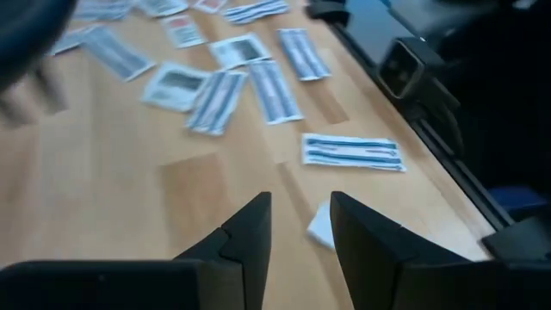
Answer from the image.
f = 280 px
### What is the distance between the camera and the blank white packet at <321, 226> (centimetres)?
20.3 centimetres from the camera.

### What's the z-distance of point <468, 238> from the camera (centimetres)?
Approximately 20.8 centimetres.

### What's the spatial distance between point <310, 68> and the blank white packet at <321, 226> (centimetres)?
It's about 17.9 centimetres.

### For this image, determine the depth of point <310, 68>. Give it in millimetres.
305 millimetres, roughly.

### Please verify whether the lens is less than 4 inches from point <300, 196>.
Nope.

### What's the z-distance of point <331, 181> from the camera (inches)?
8.9 inches from the camera.

